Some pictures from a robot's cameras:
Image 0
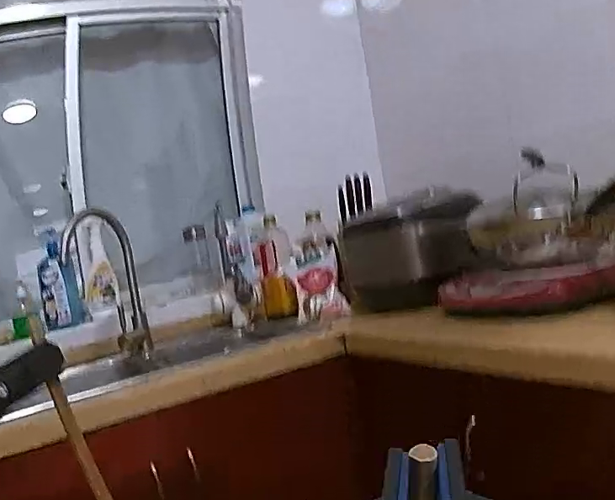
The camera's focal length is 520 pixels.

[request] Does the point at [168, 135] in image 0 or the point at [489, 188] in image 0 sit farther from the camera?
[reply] point at [168, 135] in image 0
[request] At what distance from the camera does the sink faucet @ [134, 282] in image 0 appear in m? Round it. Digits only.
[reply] 1.2
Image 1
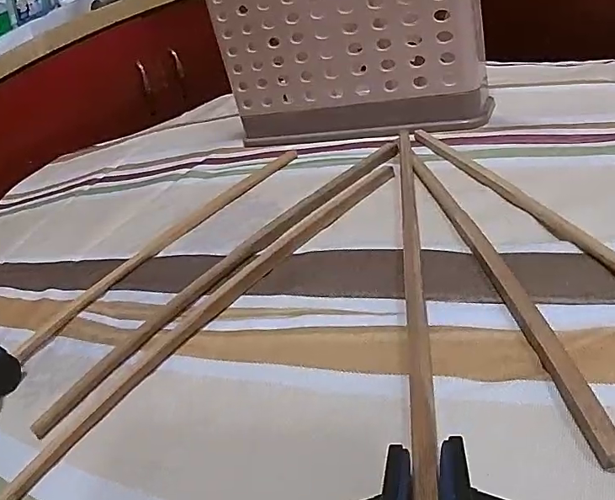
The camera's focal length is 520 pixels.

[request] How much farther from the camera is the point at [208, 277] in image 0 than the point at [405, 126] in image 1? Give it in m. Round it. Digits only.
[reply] 1.2
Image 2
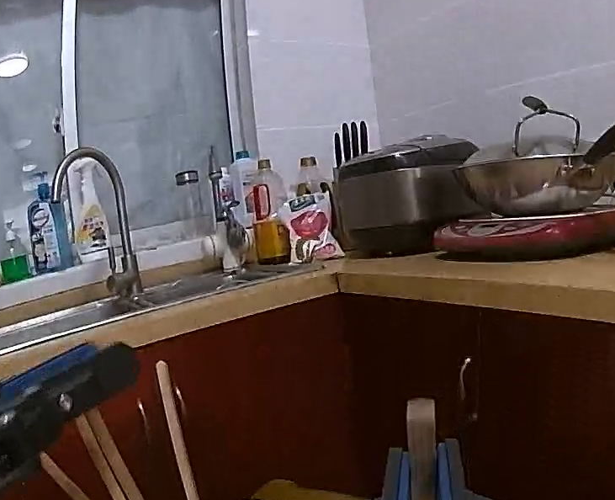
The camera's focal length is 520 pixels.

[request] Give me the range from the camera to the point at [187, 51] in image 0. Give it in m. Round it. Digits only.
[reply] 1.7
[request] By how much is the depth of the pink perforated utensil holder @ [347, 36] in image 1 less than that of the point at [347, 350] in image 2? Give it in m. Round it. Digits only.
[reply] 0.7
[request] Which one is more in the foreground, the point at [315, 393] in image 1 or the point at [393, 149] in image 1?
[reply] point at [315, 393] in image 1
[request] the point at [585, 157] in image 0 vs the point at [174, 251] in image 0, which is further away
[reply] point at [174, 251] in image 0
